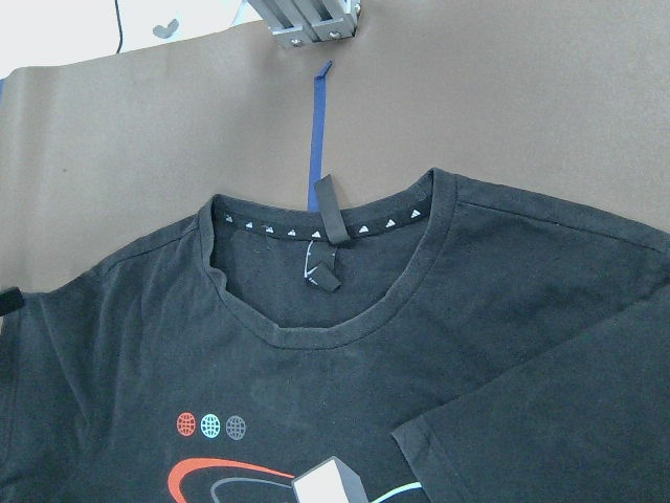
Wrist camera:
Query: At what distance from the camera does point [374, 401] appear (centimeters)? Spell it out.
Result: thirty-three centimetres
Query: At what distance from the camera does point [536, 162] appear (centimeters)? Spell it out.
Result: thirty-two centimetres
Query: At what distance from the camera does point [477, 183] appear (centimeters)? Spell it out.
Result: thirty-two centimetres
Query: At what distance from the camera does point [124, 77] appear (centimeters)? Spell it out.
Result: forty-seven centimetres
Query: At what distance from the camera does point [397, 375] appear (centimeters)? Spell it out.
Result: thirty-three centimetres
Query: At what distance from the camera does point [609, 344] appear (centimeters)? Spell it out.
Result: twenty-eight centimetres
